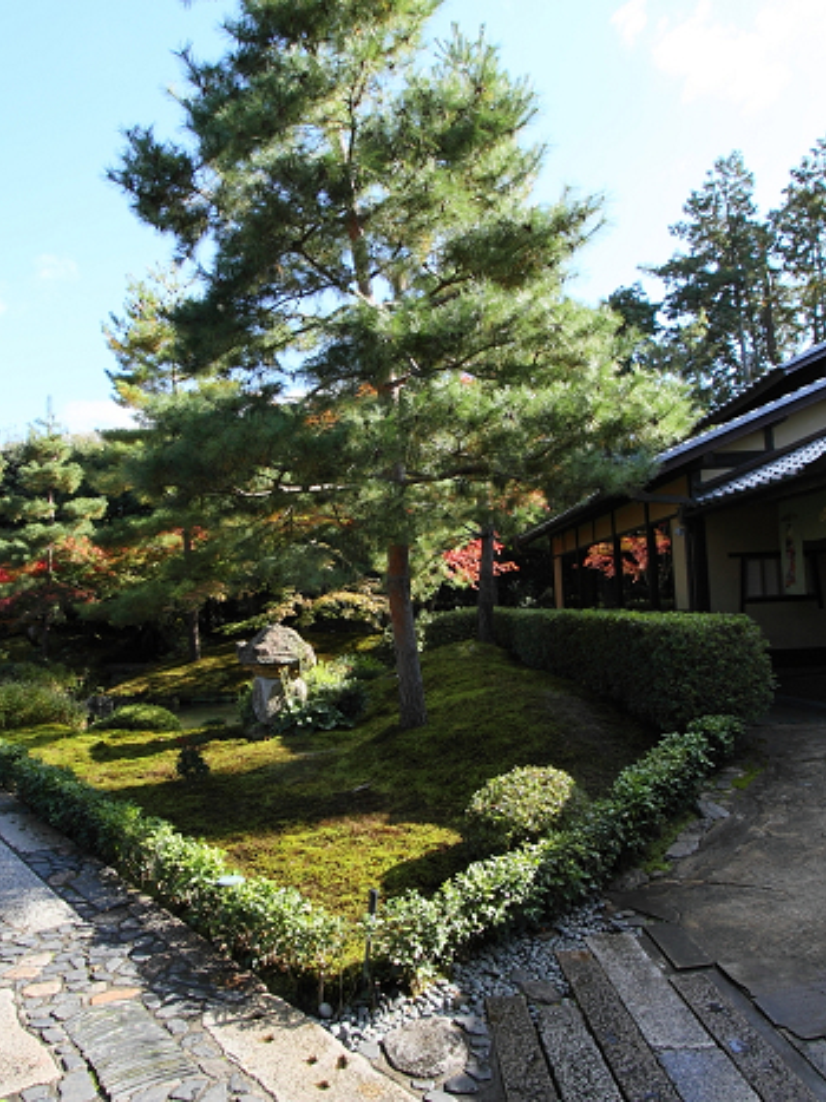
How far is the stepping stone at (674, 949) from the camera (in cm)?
419.5
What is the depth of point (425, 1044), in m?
3.602
